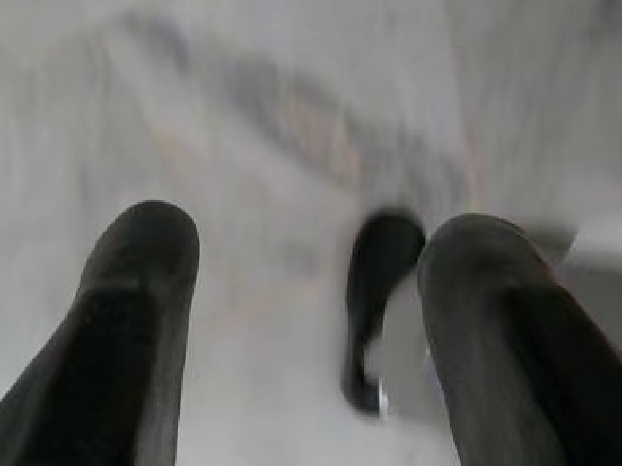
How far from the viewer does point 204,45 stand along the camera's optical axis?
2.109 ft

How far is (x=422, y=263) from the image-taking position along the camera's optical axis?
0.11 metres

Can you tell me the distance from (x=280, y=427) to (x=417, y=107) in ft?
1.13

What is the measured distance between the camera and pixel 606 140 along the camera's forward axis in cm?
65.3

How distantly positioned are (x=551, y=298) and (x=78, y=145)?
63.4 centimetres

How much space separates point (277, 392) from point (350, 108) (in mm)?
291

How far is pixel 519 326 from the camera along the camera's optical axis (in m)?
0.07

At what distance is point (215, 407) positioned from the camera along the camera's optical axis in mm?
637

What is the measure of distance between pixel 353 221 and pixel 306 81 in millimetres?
148

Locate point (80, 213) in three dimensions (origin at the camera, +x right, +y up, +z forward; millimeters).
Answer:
(-236, 20, 640)

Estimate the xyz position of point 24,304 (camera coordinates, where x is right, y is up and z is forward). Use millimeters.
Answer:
(-294, -73, 640)

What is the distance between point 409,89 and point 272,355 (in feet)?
0.98

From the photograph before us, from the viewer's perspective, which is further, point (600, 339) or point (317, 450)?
point (317, 450)

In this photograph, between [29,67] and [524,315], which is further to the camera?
[29,67]

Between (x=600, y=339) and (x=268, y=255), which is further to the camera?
(x=268, y=255)

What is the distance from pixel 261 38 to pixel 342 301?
0.28 m

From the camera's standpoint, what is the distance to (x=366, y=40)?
0.65 m

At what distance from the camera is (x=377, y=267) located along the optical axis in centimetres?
61.8

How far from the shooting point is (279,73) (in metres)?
0.64

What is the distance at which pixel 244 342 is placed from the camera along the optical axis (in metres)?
0.64

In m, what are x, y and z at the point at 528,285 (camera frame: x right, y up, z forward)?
(0.025, -0.006, 0.077)
